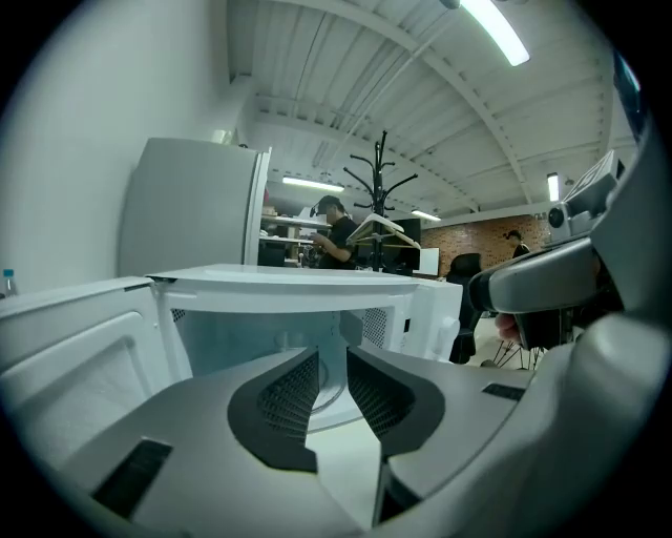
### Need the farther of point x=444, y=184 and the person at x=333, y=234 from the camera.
Point x=444, y=184.

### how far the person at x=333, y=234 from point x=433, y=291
42.1 inches.

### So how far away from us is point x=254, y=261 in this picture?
22.4 inches.

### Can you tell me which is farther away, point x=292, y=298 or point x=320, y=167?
Point x=320, y=167.

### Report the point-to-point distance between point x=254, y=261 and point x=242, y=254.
2.1 inches.

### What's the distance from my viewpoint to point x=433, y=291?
8.2 inches.

